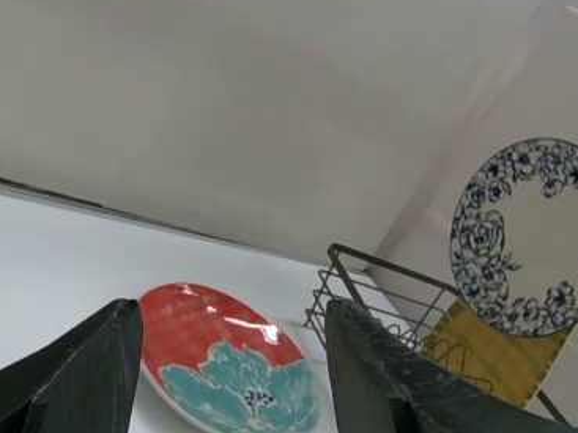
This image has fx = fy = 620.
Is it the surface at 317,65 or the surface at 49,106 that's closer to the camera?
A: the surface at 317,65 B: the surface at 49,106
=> B
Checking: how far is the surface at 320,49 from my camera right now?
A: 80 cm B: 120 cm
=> A
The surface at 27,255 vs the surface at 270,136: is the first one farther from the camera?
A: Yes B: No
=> B
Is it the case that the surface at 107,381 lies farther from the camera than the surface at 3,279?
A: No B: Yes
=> A
